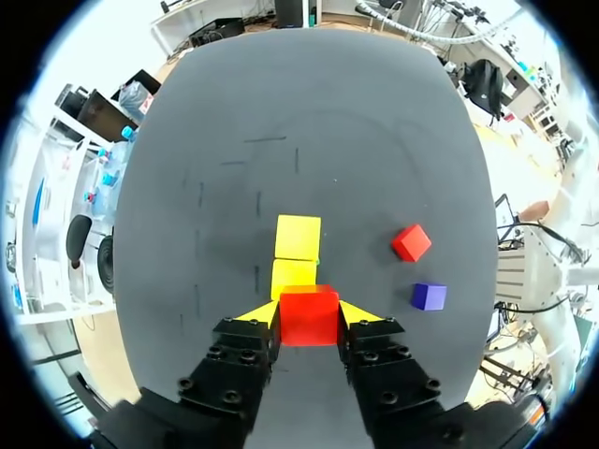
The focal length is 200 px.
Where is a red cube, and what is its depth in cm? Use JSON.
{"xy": [410, 243], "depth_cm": 19.2}
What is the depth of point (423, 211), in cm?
22.7
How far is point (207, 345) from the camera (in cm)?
20.6
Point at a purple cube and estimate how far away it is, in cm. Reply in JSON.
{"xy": [429, 295], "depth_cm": 18.3}
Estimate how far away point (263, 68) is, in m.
0.267
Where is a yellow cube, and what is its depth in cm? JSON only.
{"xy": [298, 233], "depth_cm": 13.6}
